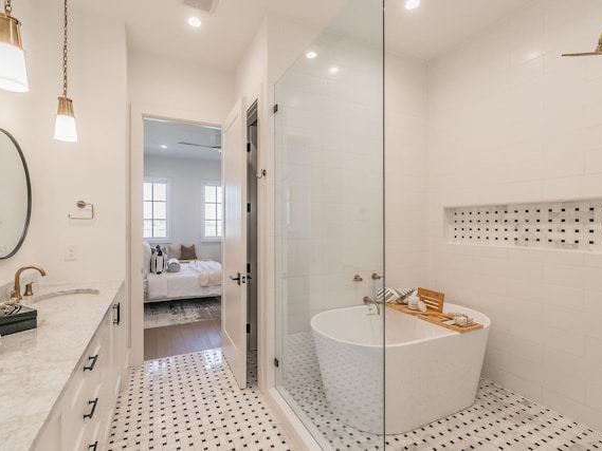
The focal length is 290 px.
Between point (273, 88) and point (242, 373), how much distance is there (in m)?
2.20

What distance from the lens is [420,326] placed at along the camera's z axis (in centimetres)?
244

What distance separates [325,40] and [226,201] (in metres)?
1.54

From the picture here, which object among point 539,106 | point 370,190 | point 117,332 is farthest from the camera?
point 539,106

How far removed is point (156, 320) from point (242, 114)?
2.98 m

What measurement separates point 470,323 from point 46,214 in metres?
3.14

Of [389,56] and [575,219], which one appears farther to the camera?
[389,56]

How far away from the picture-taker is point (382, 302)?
54.5 inches

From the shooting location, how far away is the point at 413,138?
3017 millimetres

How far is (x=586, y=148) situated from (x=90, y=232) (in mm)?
3470

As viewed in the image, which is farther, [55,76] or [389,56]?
[389,56]

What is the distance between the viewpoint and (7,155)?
165cm

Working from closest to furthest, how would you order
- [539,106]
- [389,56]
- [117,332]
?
[117,332]
[539,106]
[389,56]

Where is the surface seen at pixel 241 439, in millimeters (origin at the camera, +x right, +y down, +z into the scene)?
(-360, 1288, 1746)

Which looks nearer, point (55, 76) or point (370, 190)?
point (370, 190)

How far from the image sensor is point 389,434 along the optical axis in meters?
1.83

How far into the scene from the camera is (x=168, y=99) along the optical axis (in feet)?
8.71

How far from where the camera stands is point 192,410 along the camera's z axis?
1.99 meters

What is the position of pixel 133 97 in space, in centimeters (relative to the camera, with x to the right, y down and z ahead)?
(-150, -114, 254)

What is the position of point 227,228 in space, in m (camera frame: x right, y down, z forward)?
(-0.70, 0.03, 2.74)

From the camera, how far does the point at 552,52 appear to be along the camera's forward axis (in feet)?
7.02

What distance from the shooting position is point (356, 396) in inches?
63.2

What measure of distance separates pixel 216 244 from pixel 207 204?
3.14ft
